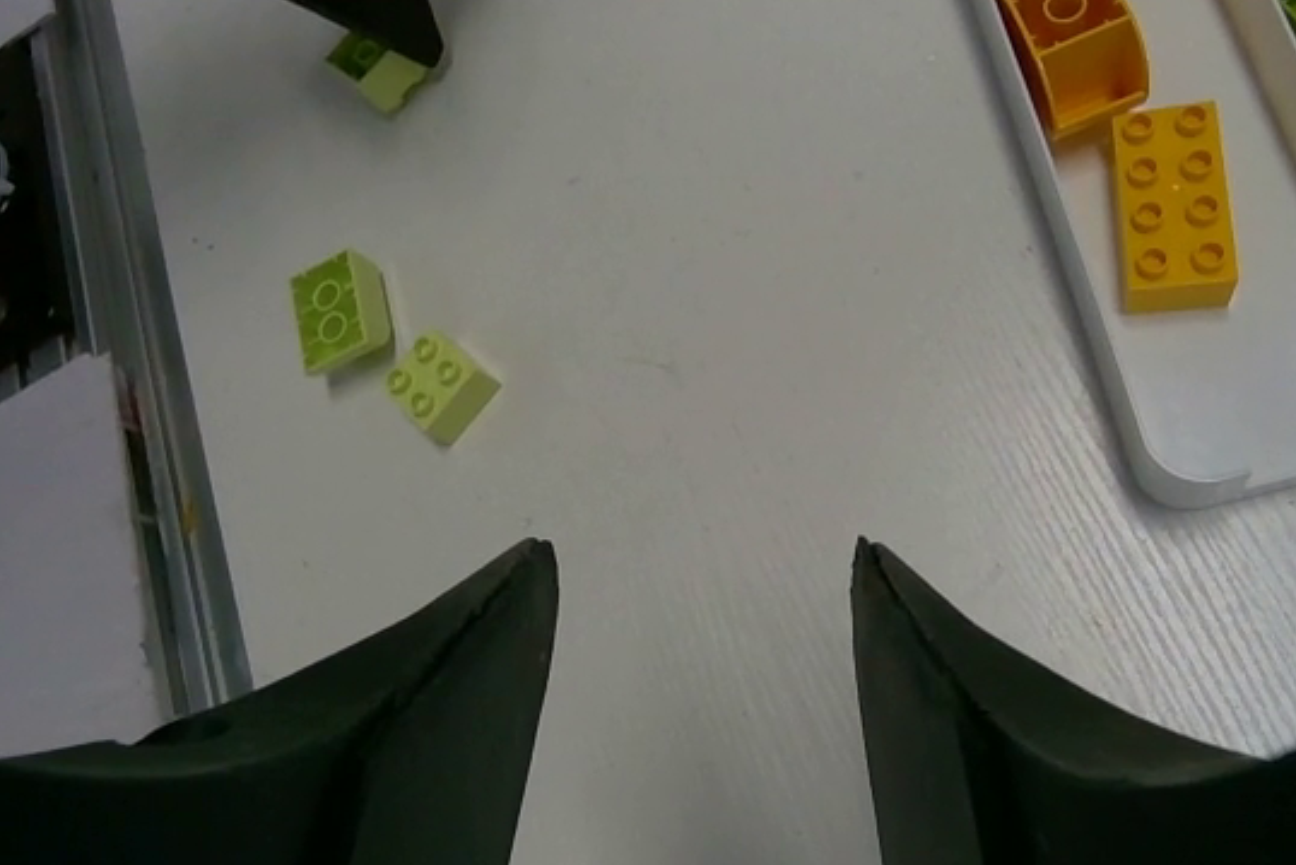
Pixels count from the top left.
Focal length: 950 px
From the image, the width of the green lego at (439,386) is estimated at 4 cm.
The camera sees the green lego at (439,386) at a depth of 36 cm.
